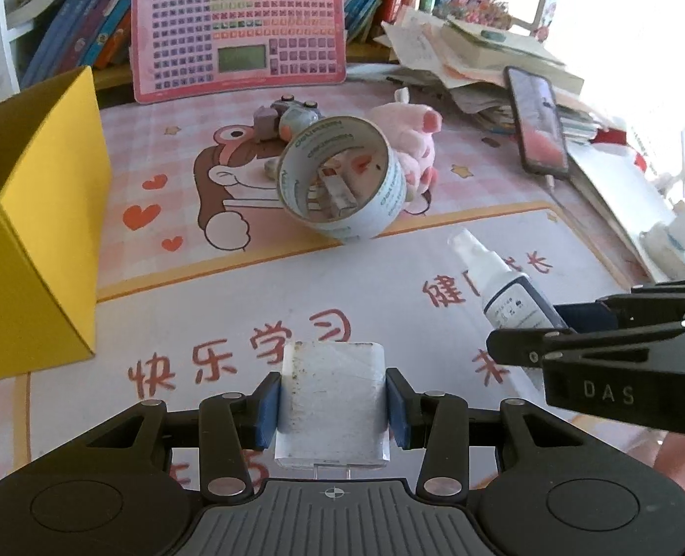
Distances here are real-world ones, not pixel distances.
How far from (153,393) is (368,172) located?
0.209 m

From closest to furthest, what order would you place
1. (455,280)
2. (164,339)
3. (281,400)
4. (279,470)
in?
(281,400) < (279,470) < (164,339) < (455,280)

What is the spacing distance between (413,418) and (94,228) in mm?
258

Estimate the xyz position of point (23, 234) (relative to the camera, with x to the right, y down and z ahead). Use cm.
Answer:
(-14.1, -2.1, 11.7)

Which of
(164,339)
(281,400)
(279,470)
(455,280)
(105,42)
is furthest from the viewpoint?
(105,42)

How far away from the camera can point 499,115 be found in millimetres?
455

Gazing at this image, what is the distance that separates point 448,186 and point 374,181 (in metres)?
0.120

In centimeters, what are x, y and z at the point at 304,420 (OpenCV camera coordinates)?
(-1.3, 5.1, 12.6)

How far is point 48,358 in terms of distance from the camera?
0.543 ft

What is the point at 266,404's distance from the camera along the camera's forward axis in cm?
11.0

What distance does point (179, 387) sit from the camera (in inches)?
7.22

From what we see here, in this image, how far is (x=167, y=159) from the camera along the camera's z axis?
329mm

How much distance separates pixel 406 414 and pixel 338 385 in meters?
0.037

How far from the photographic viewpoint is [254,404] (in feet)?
0.338

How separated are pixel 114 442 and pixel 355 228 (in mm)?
193

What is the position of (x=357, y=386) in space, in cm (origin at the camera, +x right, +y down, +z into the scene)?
(0.6, 4.0, 13.3)

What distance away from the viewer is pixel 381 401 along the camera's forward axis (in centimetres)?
13.0

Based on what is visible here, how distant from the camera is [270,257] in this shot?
0.256 metres

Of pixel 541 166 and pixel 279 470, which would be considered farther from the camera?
pixel 541 166

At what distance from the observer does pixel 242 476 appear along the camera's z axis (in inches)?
2.43

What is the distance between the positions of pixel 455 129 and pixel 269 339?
39.6 centimetres

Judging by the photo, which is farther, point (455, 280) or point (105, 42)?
point (105, 42)

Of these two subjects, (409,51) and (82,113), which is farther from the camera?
(409,51)
